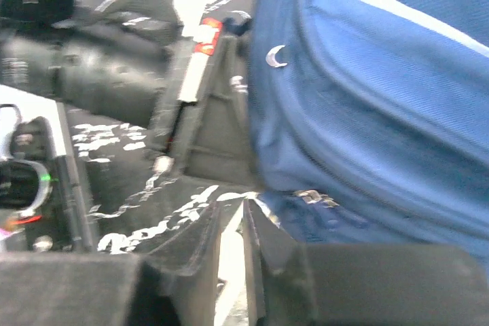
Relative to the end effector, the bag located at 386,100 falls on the right.
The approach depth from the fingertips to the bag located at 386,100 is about 0.03 metres.
